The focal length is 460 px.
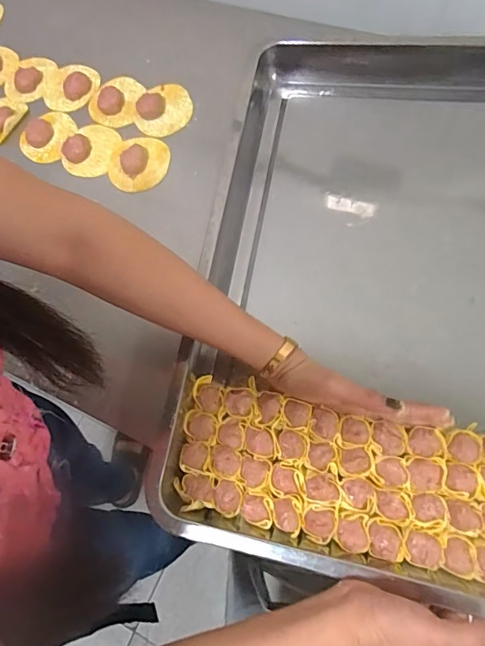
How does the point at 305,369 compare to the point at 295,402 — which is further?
the point at 295,402

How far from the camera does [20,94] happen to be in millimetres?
650

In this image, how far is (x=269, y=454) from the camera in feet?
1.471

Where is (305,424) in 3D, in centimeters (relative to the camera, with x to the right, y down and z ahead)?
(5.7, 9.6, 45.2)

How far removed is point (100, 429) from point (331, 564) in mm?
992

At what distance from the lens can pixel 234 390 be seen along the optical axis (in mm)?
463

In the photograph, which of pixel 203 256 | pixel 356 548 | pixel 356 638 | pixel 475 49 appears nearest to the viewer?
pixel 356 638

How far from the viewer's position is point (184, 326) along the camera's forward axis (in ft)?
1.326

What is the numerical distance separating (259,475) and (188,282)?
0.622 feet

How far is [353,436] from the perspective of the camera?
44.6cm

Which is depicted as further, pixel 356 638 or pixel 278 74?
pixel 278 74

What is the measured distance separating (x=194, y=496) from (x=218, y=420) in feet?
0.243

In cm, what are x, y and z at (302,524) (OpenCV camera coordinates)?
(5.1, 18.0, 42.6)

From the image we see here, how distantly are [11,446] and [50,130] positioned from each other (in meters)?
0.513

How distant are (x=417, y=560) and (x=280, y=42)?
1.920 feet

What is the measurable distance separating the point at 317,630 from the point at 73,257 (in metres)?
0.328

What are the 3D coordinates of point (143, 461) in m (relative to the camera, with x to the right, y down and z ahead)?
(-0.283, 0.386, 1.276)

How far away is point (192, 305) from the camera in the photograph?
15.44 inches

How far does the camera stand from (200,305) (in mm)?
394

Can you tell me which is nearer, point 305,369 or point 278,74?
point 305,369

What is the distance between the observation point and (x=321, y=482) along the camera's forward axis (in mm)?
435

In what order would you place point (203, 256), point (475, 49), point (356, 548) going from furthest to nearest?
point (475, 49)
point (203, 256)
point (356, 548)

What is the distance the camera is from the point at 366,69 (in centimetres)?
58.8
